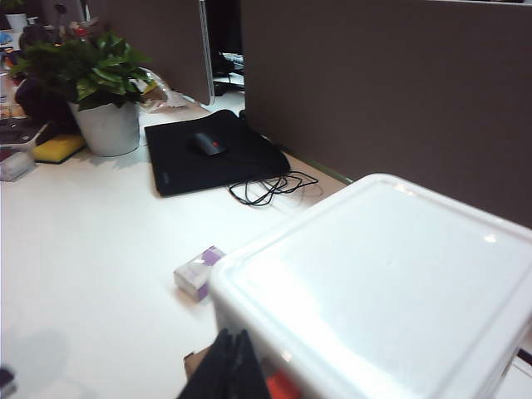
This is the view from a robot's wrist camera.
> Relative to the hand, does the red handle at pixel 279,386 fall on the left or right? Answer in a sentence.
To bring the tool in line with the red handle at pixel 279,386, nudge it right.
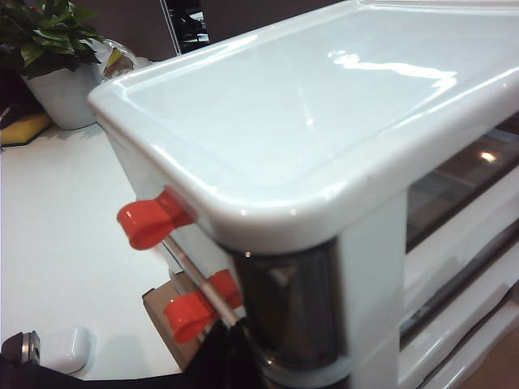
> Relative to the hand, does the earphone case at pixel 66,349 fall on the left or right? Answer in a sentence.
To bring the tool in line with the earphone case at pixel 66,349, nudge it left.
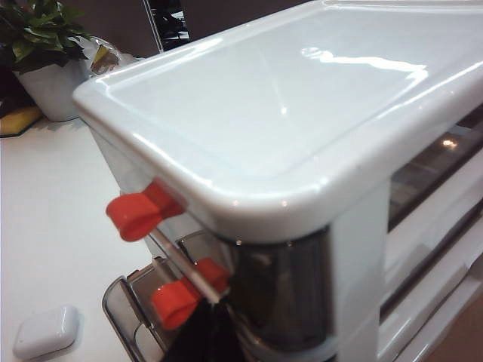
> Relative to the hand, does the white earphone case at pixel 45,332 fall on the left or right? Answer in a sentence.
To bring the tool in line with the white earphone case at pixel 45,332, nudge it left.
